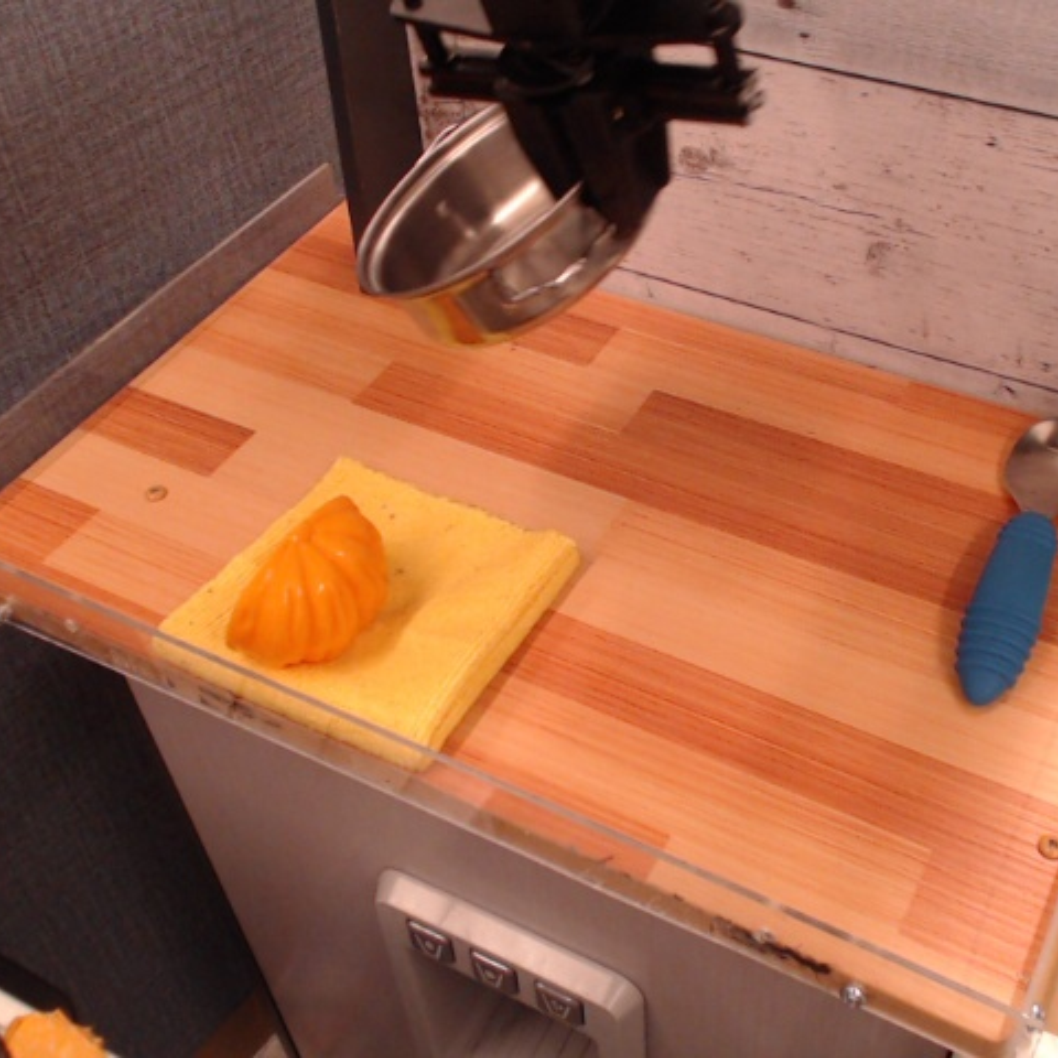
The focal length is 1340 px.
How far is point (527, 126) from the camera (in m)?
0.36
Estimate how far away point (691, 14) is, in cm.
32.4
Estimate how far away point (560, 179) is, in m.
0.38
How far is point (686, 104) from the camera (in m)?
0.34
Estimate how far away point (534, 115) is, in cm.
35.6
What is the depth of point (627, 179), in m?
0.36
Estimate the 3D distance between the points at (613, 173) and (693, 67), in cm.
3.6
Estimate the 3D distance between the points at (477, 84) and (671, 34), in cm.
7.2
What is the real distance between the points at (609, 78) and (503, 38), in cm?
2.9
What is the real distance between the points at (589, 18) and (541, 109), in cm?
3.2
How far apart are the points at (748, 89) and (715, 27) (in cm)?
2.1
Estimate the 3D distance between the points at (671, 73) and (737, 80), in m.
0.02
